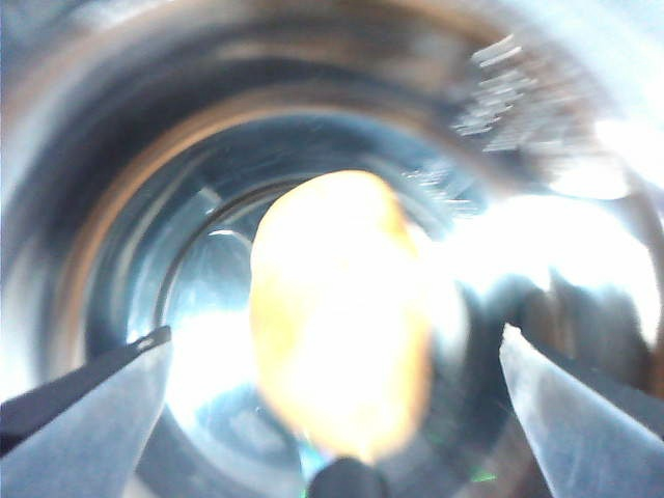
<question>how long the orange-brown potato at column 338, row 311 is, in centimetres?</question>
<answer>8.7 cm.</answer>
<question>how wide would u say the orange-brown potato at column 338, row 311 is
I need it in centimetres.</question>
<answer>It's about 5.7 cm across.</answer>
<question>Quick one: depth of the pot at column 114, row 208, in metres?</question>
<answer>It's 0.179 m away.</answer>
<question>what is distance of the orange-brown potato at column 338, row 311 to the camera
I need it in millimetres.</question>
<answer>Close to 136 mm.</answer>
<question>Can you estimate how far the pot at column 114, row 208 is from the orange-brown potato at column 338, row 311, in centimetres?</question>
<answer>10.1 cm or so.</answer>
